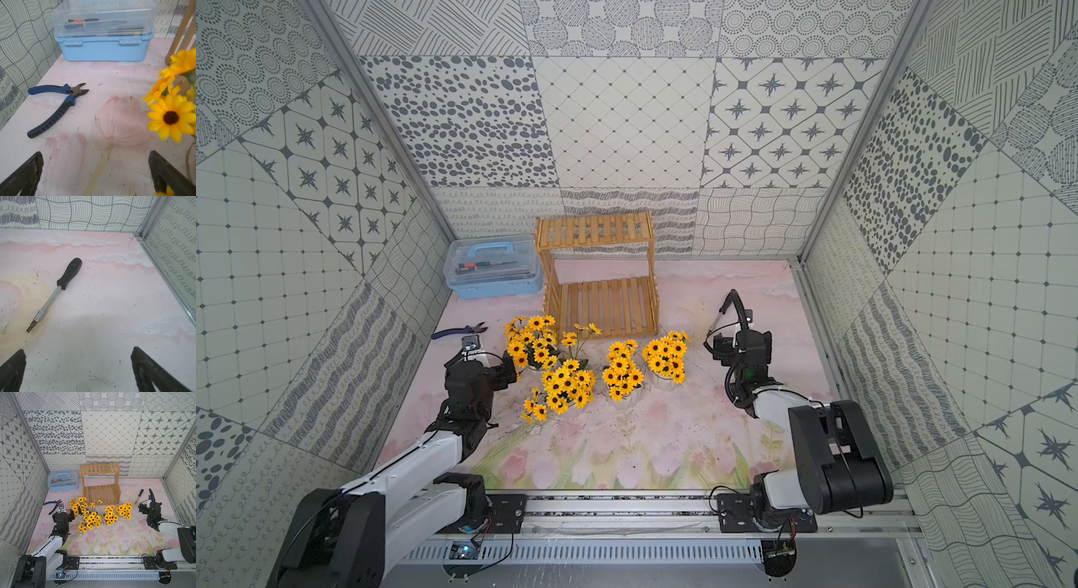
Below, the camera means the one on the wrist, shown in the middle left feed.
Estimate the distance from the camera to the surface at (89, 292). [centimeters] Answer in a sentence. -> It's 23cm away.
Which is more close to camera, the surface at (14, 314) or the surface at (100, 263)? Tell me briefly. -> The surface at (14, 314), by the look of it.
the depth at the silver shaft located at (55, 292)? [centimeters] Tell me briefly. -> 20cm or so.
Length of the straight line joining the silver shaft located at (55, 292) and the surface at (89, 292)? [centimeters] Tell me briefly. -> About 7cm apart.
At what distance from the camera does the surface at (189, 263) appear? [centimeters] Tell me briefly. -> 34cm from the camera.
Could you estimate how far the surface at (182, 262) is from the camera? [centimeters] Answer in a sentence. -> The surface at (182, 262) sits about 36cm away.
